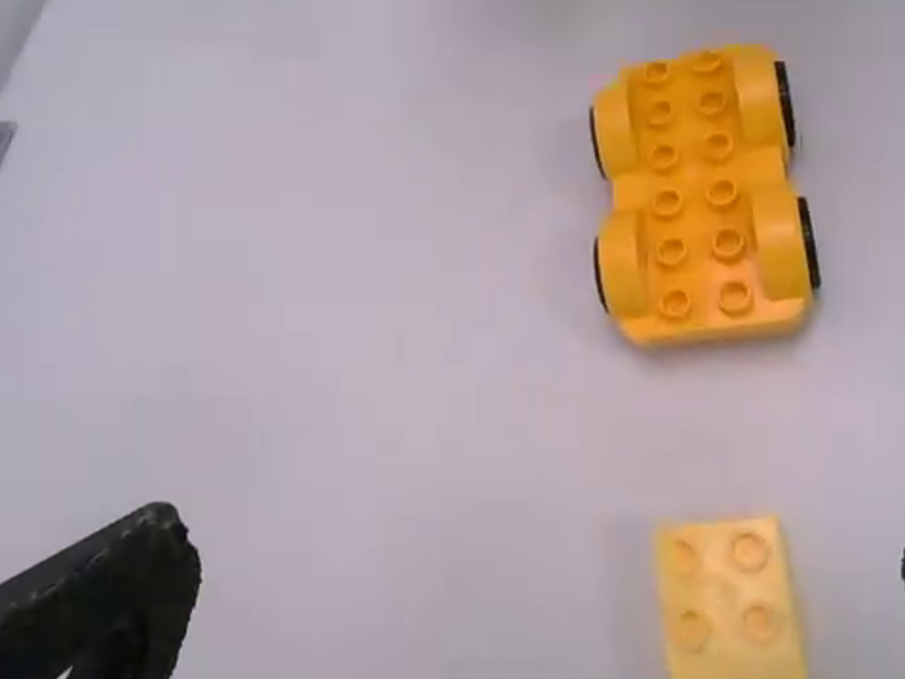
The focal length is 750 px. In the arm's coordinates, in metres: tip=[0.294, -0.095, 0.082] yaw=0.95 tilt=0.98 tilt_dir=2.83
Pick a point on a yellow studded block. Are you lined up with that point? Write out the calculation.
Yellow studded block: pixel (736, 660)
Going straight down, the gripper lands at: (721, 591)
Gap right in the image ≈ 0.002 m
Gap up in the image ≈ -0.015 m
Image right, in the arm's axes = (cos(yaw), sin(yaw)) = (cos(0.95), sin(0.95)) = (0.582, 0.813)
Image up, in the arm's axes = (-sin(yaw), cos(yaw)) = (-0.813, 0.582)
Move = gap right × image right + gap up × image up = 0.002 × (0.582, 0.813) + (-0.015) × (-0.813, 0.582) = (0.013, -0.007) m
Target = tip + move = (0.294, -0.095) + (0.013, -0.007) = (0.307, -0.102) m
Distance to move = √(0.013² + (-0.007)²) = 0.015 m
Lined up (within 0.02 m)? 0.015 < 0.02, so yes
